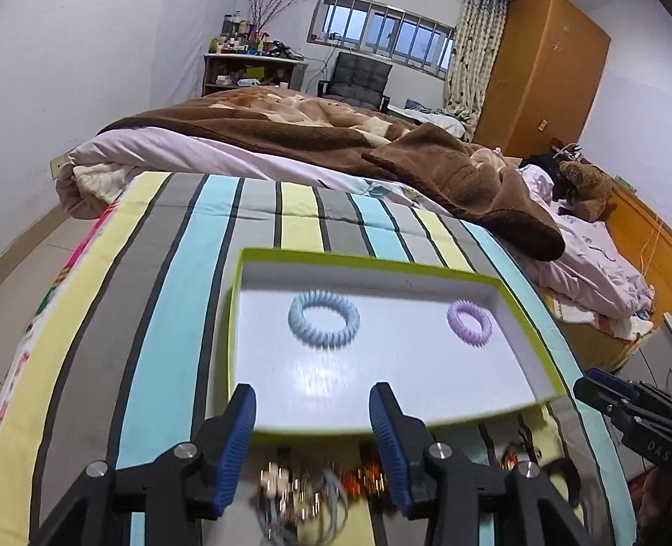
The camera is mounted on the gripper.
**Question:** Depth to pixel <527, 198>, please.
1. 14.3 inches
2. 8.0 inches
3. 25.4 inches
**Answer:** 3. 25.4 inches

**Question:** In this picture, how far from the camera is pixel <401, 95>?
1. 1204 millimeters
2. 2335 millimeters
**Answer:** 2. 2335 millimeters

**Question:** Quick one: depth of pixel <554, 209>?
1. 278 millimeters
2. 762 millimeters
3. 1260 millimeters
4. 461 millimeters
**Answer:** 3. 1260 millimeters

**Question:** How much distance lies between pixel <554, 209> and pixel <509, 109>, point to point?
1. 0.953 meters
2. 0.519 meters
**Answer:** 1. 0.953 meters

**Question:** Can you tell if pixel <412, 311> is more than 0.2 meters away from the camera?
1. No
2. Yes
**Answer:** 2. Yes

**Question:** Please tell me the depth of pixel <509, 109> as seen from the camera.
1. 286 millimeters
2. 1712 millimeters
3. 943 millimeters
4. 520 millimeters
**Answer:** 2. 1712 millimeters

